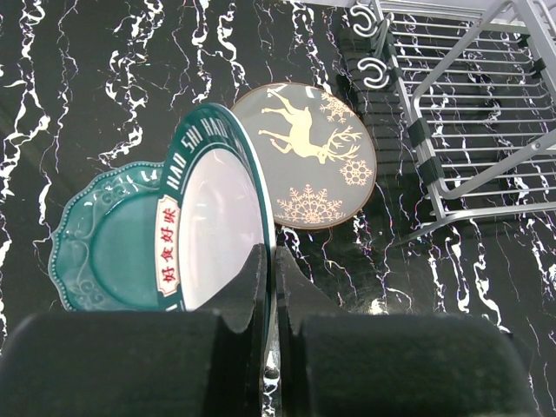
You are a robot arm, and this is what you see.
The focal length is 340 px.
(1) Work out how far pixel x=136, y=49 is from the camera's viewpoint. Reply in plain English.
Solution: Estimated at 0.471 metres.
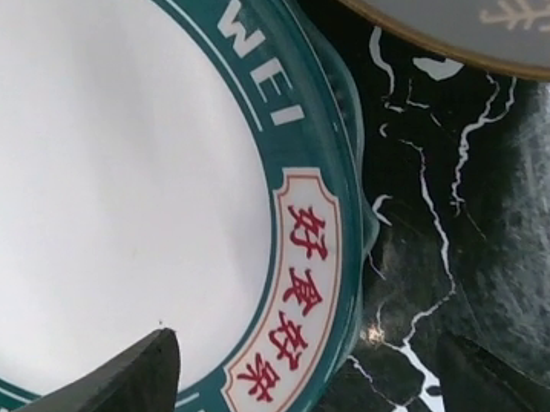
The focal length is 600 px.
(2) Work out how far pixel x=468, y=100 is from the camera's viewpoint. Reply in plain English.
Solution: Estimated at 0.163 metres.
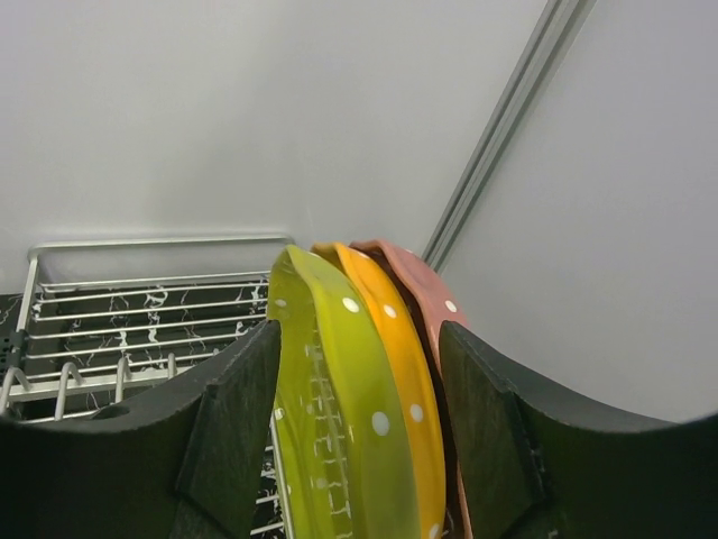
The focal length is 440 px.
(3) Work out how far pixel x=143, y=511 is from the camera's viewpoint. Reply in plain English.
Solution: Estimated at 0.061 metres.
